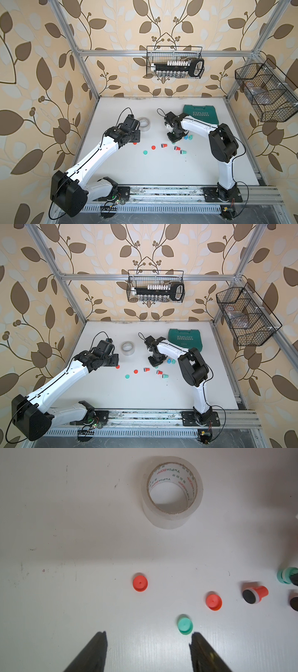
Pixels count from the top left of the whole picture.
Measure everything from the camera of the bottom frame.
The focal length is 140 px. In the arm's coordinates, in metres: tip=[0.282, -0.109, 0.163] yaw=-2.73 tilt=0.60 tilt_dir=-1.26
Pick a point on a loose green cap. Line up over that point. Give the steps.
Loose green cap: pixel (185, 624)
Where the gripper would land: (143, 602)
Gap right in the image ≈ 0.074 m
Gap up in the image ≈ -0.036 m
Image right, in the arm's axes = (cos(yaw), sin(yaw)) = (cos(-2.73), sin(-2.73)) = (-0.916, -0.400)
Image up, in the arm's axes = (-sin(yaw), cos(yaw)) = (0.400, -0.916)
Move = gap right × image right + gap up × image up = 0.074 × (-0.916, -0.400) + (-0.036) × (0.400, -0.916) = (-0.082, 0.003) m
Goal = tip + move = (0.282, -0.109) + (-0.082, 0.003) = (0.200, -0.106) m
Length of the move = √((-0.082)² + 0.003²) = 0.082 m
Already lined up (within 0.02 m)? 0.082 ≥ 0.02, so no
